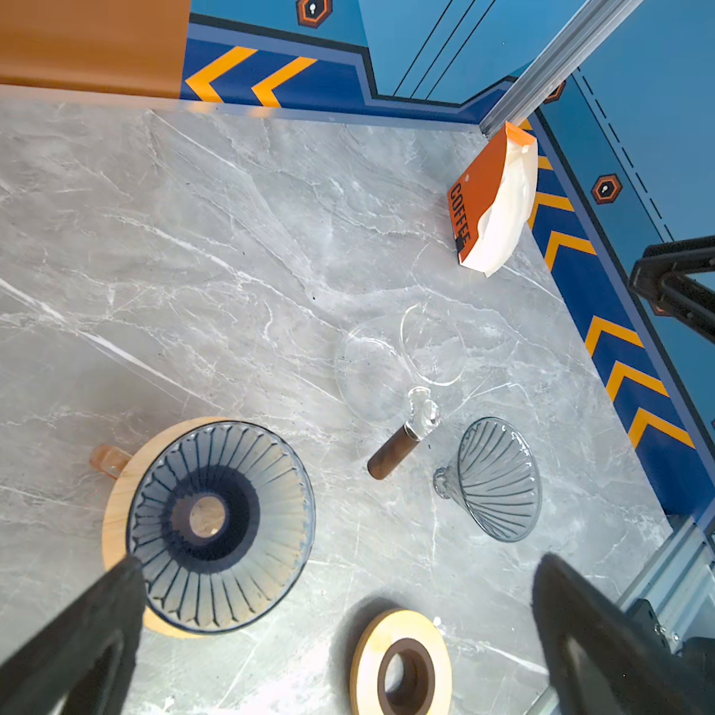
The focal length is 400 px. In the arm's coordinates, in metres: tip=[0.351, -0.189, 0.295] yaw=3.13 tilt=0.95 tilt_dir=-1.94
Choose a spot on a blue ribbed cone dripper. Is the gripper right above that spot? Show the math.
Blue ribbed cone dripper: pixel (218, 581)
Spot straight below the gripper: (203, 552)
Error right in the image ~ 0.006 m
Error up in the image ~ -0.014 m
Image right, in the arm's axes = (cos(yaw), sin(yaw)) = (cos(3.13), sin(3.13)) = (-1.000, 0.012)
Image up, in the arm's axes = (-sin(yaw), cos(yaw)) = (-0.012, -1.000)
Move = error right * image right + error up * image up = 0.006 * (-1.000, 0.012) + (-0.014) * (-0.012, -1.000) = (-0.006, 0.014) m
Goal = tip + move = (0.351, -0.189) + (-0.006, 0.014) = (0.345, -0.175) m
Length of the move = sqrt((-0.006)**2 + 0.014**2) = 0.015 m
Lined up (within 0.02 m)? 0.015 < 0.02, so yes
